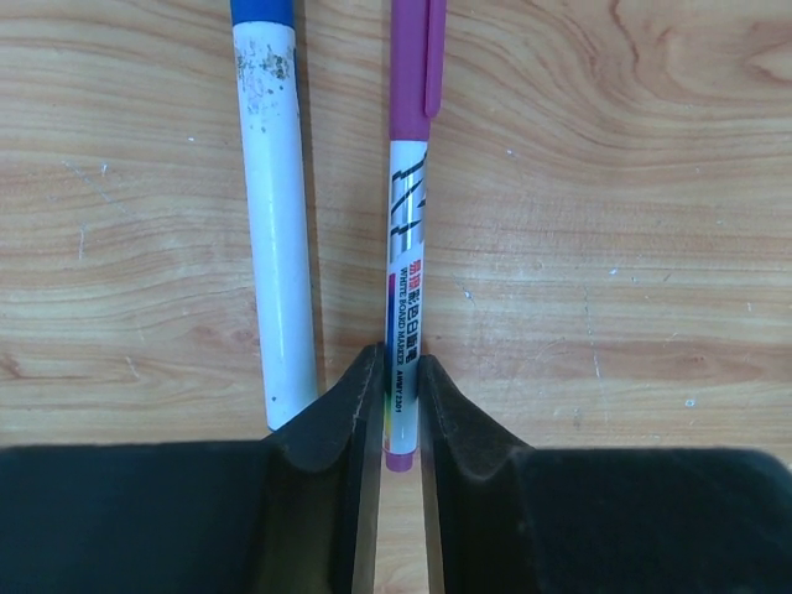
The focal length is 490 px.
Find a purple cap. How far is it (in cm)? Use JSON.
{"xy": [416, 55], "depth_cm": 11.6}
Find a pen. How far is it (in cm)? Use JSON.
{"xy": [265, 42], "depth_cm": 11.3}
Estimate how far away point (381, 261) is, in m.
0.143
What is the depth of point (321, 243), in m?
0.141
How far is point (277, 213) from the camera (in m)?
0.125
